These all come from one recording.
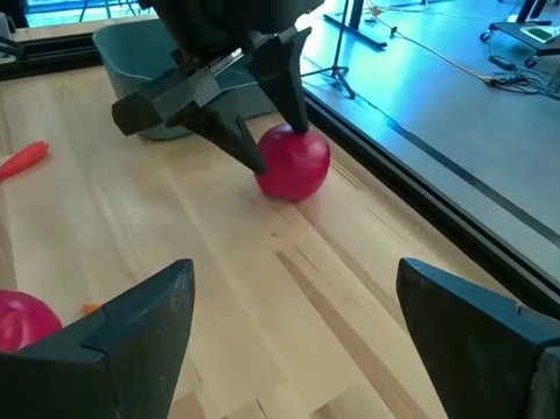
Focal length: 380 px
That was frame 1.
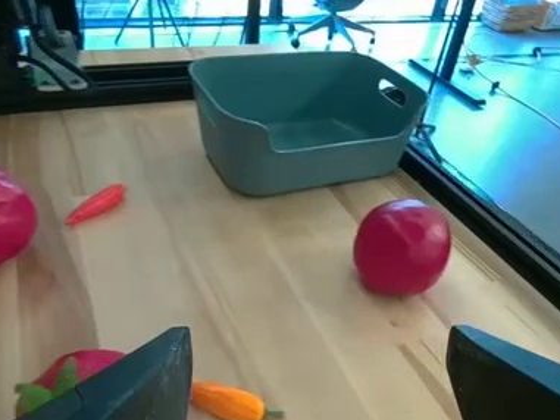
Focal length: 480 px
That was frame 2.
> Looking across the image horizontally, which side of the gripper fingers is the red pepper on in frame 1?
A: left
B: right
A
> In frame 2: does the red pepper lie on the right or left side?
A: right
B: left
B
